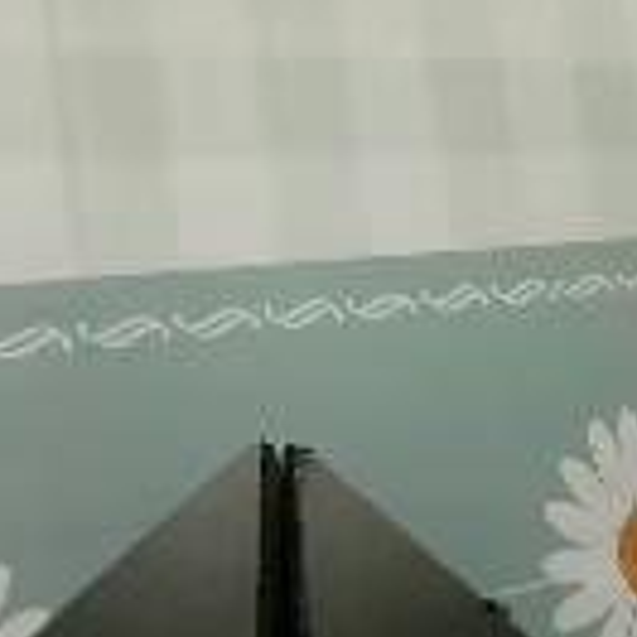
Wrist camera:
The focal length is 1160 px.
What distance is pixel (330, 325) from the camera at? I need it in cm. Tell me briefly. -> Estimated at 42.2 cm.
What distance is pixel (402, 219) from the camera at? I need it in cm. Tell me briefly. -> Estimated at 44.4 cm.
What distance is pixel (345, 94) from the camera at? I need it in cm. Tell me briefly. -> Estimated at 43.7 cm.
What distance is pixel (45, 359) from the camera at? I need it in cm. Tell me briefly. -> Estimated at 36.7 cm.
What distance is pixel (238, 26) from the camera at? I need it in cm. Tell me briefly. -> Estimated at 41.7 cm.
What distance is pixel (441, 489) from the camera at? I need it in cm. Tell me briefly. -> Estimated at 43.7 cm.
